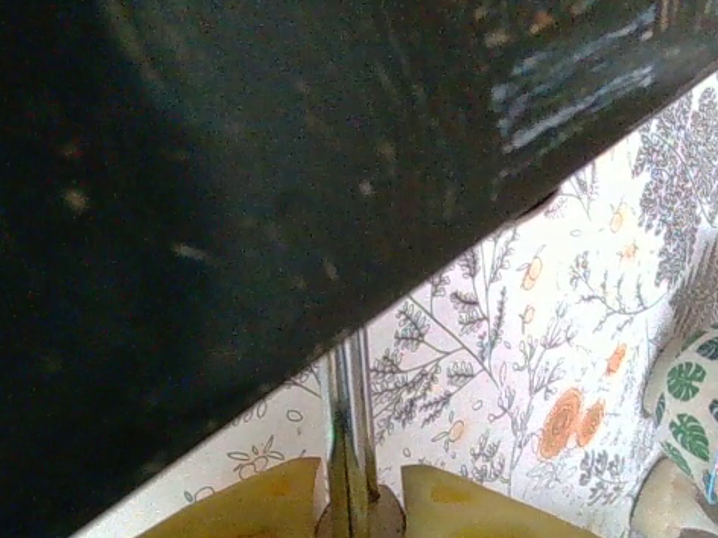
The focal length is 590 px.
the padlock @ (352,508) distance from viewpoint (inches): 3.1
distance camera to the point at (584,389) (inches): 12.1
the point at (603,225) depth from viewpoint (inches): 10.3
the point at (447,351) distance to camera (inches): 8.1
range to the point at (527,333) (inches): 9.5
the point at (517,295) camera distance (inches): 8.9
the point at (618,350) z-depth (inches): 12.7
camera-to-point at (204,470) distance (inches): 5.7
